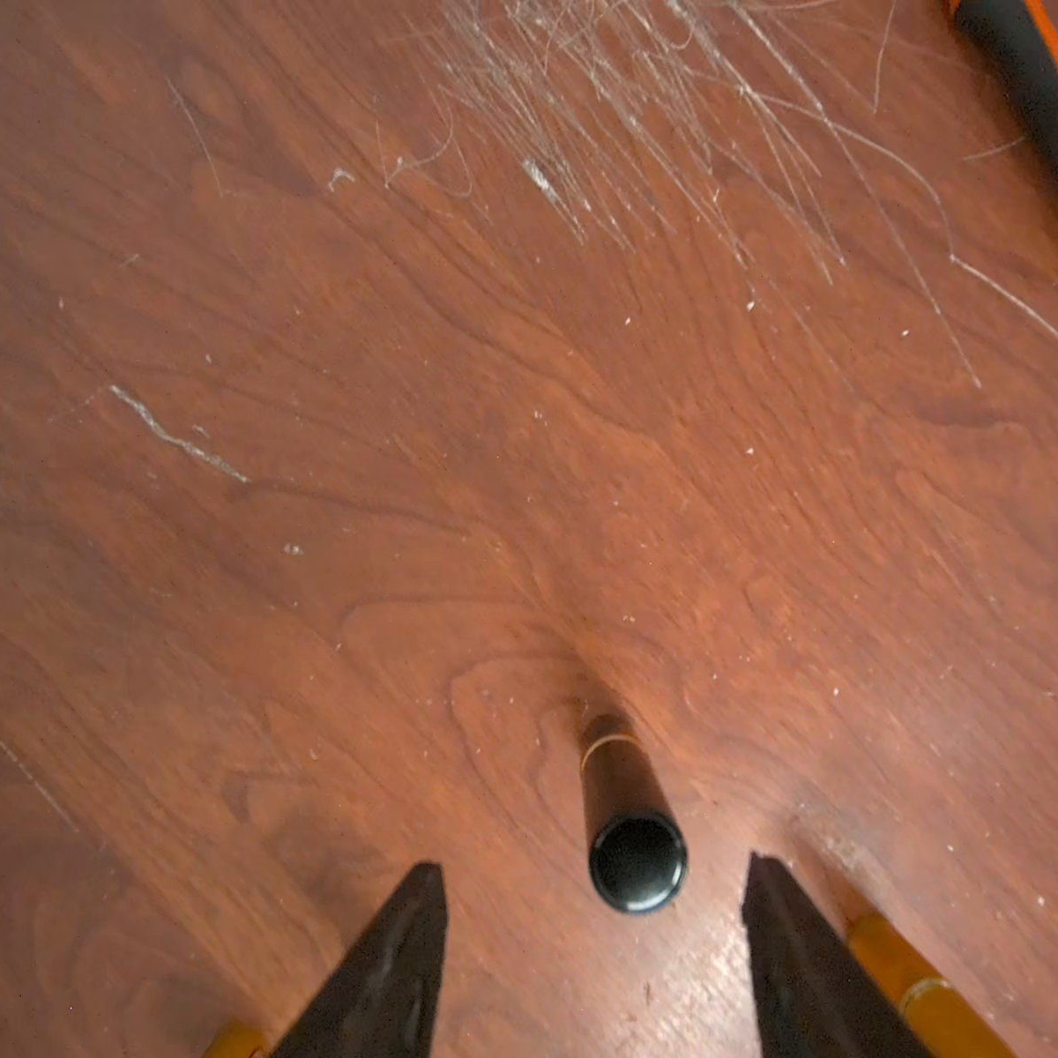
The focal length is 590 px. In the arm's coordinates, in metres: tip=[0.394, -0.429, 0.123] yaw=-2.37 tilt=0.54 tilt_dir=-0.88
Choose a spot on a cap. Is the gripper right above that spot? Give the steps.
Cap: pixel (636, 868)
Going straight down, the gripper lands at: (597, 816)
Error right in the image ≈ 0.009 m
Error up in the image ≈ -0.010 m
Image right, in the arm's axes = (cos(yaw), sin(yaw)) = (cos(-2.37), sin(-2.37)) = (-0.717, -0.697)
Image up, in the arm's axes = (-sin(yaw), cos(yaw)) = (0.697, -0.717)
Move = error right × image right + error up × image up = 0.009 × (-0.717, -0.697) + (-0.010) × (0.697, -0.717) = (-0.013, 0.001) m
Target = tip + move = (0.394, -0.429) + (-0.013, 0.001) = (0.381, -0.428) m
Distance to move = √((-0.013)² + 0.001²) = 0.013 m
Lined up (within 0.02 m)? 0.013 < 0.02, so yes
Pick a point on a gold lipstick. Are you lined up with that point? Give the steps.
Gold lipstick: pixel (915, 979)
Going straight down, the gripper lands at: (597, 816)
Error right in the image ≈ 0.094 m
Error up in the image ≈ -0.062 m
Image right, in the arm's axes = (cos(yaw), sin(yaw)) = (cos(-2.37), sin(-2.37)) = (-0.717, -0.697)
Image up, in the arm's axes = (-sin(yaw), cos(yaw)) = (0.697, -0.717)
Move = error right × image right + error up × image up = 0.094 × (-0.717, -0.697) + (-0.062) × (0.697, -0.717) = (-0.111, -0.021) m
Target = tip + move = (0.394, -0.429) + (-0.111, -0.021) = (0.283, -0.450) m
Distance to move = √((-0.111)² + (-0.021)²) = 0.113 m
Lined up (within 0.02 m)? 0.113 ≥ 0.02, so no
